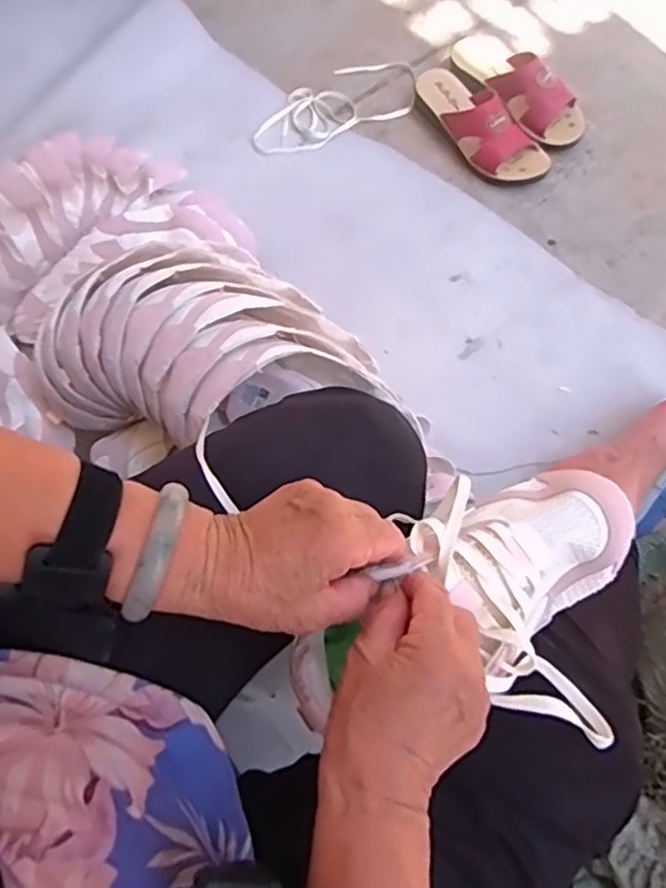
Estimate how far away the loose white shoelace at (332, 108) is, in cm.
95.4
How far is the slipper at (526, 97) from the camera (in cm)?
92.7
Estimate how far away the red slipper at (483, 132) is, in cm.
89.9
